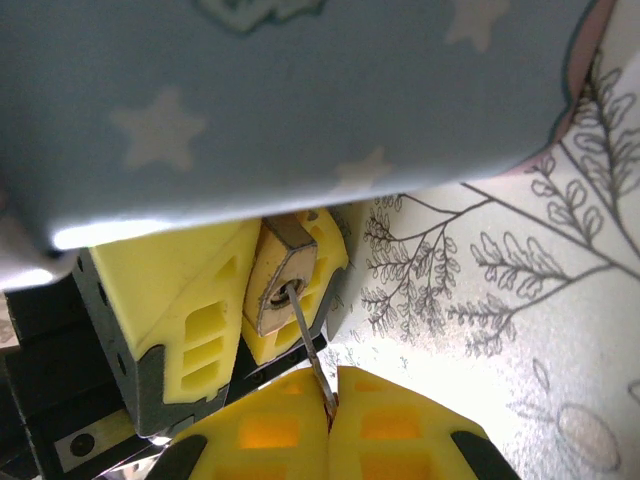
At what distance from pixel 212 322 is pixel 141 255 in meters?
0.023

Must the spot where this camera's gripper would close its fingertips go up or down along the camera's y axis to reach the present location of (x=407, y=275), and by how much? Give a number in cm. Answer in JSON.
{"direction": "up", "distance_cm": 2.7}

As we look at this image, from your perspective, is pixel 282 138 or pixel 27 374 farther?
pixel 27 374

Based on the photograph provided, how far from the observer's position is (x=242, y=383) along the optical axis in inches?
4.99

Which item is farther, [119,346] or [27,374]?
[27,374]

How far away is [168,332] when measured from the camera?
0.253 feet

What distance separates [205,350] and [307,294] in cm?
2.9

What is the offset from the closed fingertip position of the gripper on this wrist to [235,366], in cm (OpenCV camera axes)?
(-2.8, 0.4, 2.8)

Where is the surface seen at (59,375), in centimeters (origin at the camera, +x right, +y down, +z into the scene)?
(-7.7, 4.0, 11.3)

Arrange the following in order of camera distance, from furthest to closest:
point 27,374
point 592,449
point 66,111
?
1. point 27,374
2. point 592,449
3. point 66,111

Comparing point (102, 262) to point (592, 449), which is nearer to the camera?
point (592, 449)

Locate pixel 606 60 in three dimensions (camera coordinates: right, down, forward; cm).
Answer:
(3.2, -2.0, 4.3)

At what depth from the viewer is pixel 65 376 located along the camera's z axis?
4.48 inches

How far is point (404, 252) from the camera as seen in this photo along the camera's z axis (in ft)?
0.300

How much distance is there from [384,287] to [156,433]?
2.80 inches

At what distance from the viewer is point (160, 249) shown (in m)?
0.074

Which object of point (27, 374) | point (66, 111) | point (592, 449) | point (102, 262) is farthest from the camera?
point (27, 374)

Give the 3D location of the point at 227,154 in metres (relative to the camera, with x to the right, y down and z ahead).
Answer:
(-0.009, -0.008, 0.037)

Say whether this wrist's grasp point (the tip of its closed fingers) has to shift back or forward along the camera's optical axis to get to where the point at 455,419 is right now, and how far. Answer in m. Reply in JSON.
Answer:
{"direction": "back", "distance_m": 0.028}

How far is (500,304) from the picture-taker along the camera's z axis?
66 millimetres

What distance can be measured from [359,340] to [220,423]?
0.067m

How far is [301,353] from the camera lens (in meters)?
0.142

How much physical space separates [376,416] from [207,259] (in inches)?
1.67

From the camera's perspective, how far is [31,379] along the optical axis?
0.110 m

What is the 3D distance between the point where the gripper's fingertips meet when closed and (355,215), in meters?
0.047

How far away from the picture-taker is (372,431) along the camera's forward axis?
70mm
